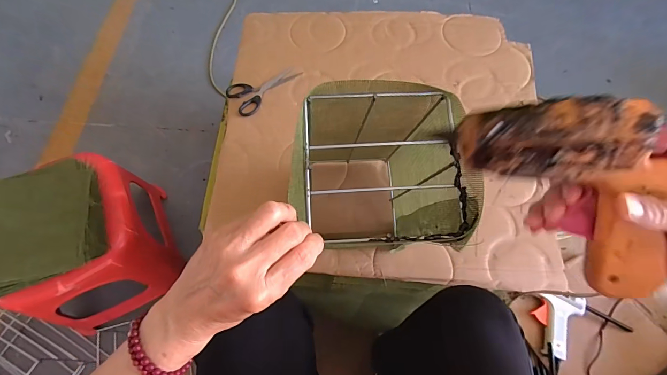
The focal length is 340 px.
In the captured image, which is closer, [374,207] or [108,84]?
[374,207]

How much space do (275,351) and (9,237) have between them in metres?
0.487

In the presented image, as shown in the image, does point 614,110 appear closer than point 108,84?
Yes

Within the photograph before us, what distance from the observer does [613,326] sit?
32.47 inches

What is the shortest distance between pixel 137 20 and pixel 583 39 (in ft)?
5.085

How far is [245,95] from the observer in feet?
2.109

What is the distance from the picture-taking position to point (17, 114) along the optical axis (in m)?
1.002

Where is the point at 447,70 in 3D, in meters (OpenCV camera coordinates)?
(0.223, -0.232, 0.683)

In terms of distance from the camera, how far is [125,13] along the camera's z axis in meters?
1.179

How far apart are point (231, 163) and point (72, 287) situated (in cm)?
35.0

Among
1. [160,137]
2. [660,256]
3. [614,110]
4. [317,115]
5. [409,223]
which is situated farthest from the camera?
[160,137]

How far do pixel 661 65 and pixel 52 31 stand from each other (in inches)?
81.47

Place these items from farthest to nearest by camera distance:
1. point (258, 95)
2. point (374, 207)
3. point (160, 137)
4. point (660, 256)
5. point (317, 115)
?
point (160, 137), point (258, 95), point (374, 207), point (317, 115), point (660, 256)

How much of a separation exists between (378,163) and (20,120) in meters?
1.138

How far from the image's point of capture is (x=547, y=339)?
0.793m

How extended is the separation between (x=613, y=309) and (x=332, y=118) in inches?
33.94

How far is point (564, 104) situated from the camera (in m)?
0.224

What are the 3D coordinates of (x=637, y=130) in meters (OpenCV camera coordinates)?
(0.176, -0.034, 0.210)

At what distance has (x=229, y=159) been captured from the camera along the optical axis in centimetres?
58.0

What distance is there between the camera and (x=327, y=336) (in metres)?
0.776

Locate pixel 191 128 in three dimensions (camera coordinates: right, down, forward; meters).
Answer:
(-0.434, -0.180, 1.000)

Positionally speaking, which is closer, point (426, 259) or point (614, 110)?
point (614, 110)

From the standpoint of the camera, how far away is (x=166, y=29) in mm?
1142
